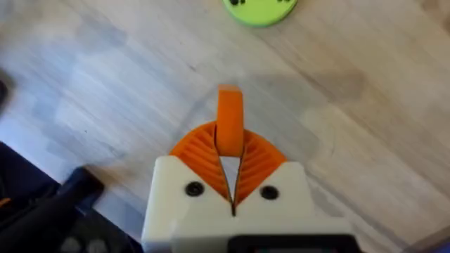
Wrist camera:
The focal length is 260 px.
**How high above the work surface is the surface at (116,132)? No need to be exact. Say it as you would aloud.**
zero inches

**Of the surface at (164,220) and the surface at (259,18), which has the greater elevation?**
the surface at (164,220)

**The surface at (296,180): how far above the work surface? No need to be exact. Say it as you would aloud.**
eight inches

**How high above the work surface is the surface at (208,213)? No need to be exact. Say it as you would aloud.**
nine inches

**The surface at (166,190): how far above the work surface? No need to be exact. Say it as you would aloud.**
nine inches

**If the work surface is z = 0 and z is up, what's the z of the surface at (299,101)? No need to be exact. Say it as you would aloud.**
zero inches

